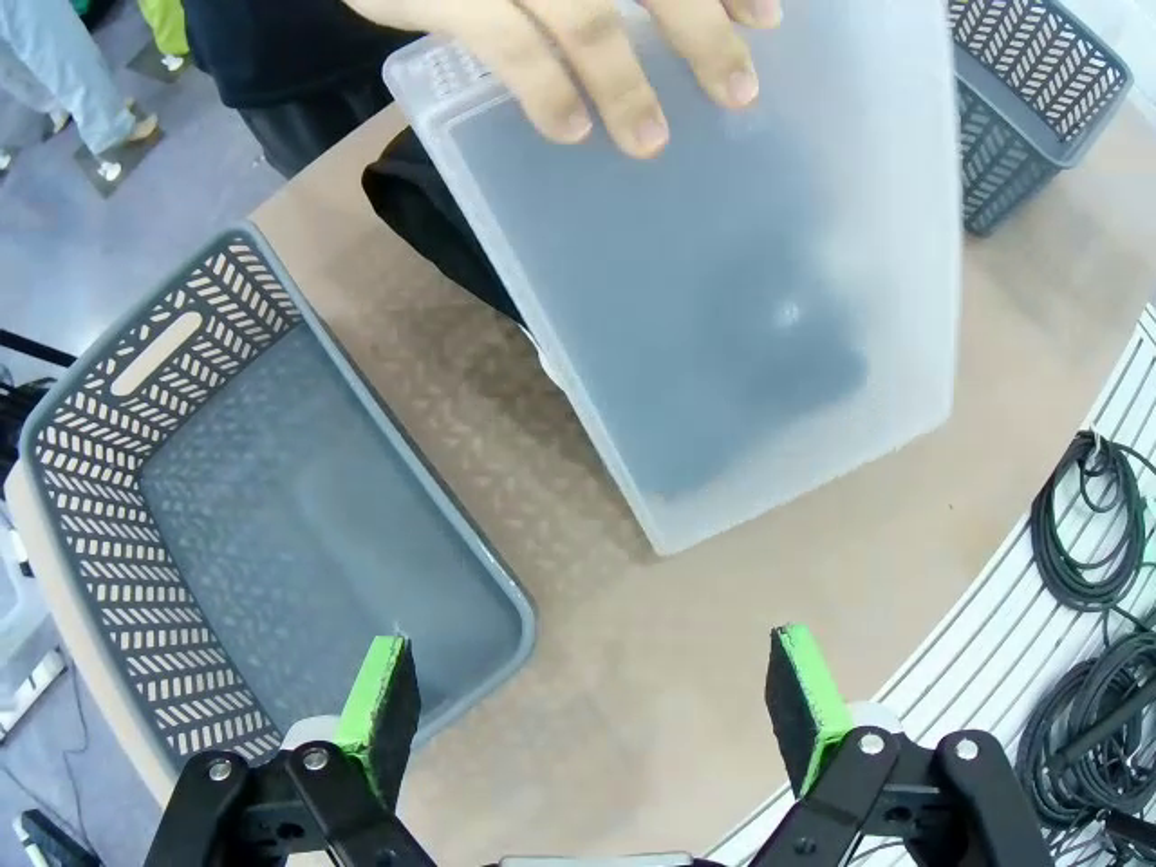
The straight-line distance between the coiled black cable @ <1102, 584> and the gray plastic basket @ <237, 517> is 80 centimeters.
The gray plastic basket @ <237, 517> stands 11 centimeters high.
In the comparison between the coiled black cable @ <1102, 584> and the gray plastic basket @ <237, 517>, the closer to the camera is the gray plastic basket.
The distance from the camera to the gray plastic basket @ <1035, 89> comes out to 45 centimeters.
